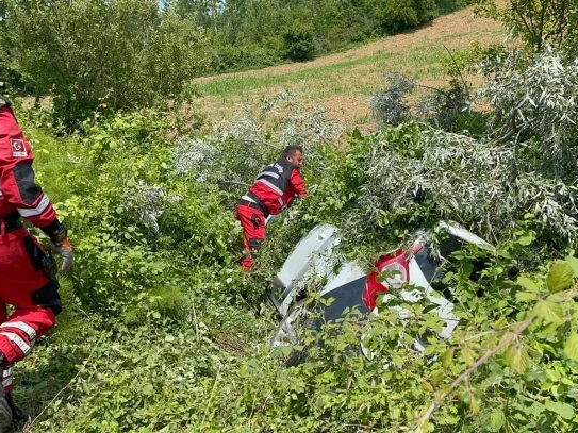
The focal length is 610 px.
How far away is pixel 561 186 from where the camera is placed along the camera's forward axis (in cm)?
430

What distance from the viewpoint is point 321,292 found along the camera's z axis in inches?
171

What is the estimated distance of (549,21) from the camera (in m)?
7.62

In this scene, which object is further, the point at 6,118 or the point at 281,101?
the point at 281,101

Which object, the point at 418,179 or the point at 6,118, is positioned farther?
the point at 418,179

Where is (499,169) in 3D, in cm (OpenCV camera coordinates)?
(165, -37, 469)

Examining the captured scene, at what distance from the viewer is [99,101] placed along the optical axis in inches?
427

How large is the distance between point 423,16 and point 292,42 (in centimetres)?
1127

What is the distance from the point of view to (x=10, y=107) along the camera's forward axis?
11.6ft

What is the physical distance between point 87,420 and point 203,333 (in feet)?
4.09

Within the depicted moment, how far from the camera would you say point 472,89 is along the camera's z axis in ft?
21.4

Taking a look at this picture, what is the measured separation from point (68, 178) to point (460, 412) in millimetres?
3715

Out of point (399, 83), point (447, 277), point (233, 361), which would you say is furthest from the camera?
point (399, 83)

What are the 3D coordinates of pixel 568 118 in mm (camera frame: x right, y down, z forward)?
(2048, -717, 4367)

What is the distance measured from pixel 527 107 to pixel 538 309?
370cm

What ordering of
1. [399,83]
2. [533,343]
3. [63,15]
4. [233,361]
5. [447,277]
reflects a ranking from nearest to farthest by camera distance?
[533,343], [447,277], [233,361], [399,83], [63,15]

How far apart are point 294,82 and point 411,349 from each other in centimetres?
3006

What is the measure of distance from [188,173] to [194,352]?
2637 millimetres

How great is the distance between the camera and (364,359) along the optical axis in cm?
314

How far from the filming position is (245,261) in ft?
19.0

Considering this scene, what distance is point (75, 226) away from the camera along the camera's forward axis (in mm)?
4704

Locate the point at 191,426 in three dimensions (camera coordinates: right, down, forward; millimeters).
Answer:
(-519, 1114, 3271)

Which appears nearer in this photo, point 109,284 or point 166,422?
point 166,422
